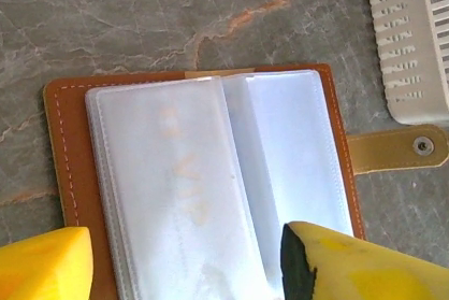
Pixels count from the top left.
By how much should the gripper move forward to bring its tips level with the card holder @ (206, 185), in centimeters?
Something like 5.8 cm.
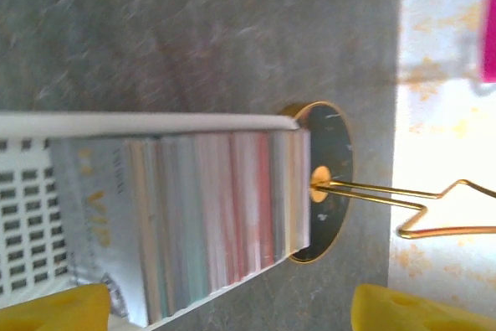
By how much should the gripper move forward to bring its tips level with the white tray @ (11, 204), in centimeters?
Something like 5.9 cm.
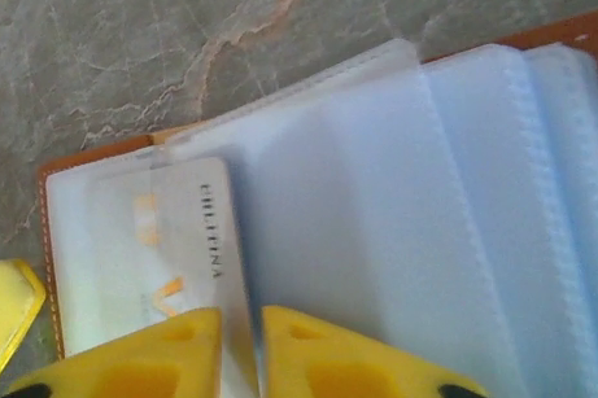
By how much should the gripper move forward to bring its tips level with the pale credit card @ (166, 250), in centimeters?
Something like 2.2 cm.
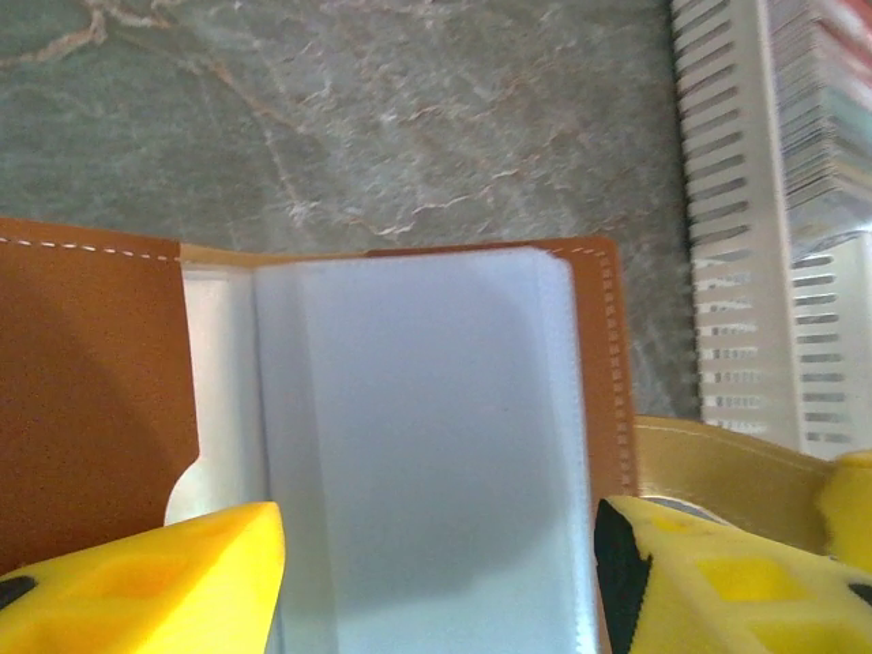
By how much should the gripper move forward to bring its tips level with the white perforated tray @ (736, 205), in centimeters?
Something like 14.5 cm.
